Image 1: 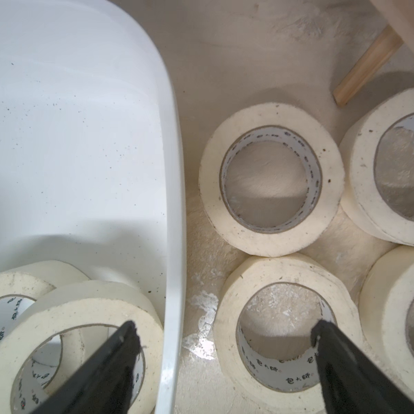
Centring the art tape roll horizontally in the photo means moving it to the left.
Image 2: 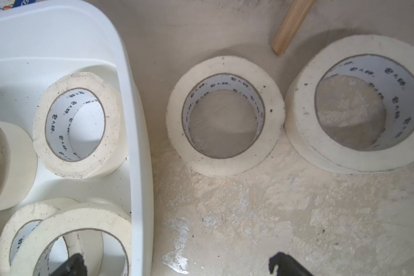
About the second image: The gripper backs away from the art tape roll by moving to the left.
